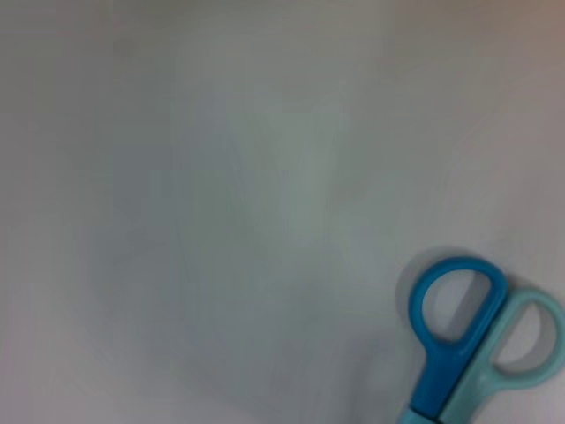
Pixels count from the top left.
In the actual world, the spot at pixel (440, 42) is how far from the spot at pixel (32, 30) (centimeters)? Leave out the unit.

14.1

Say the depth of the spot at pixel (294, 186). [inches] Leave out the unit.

7.2

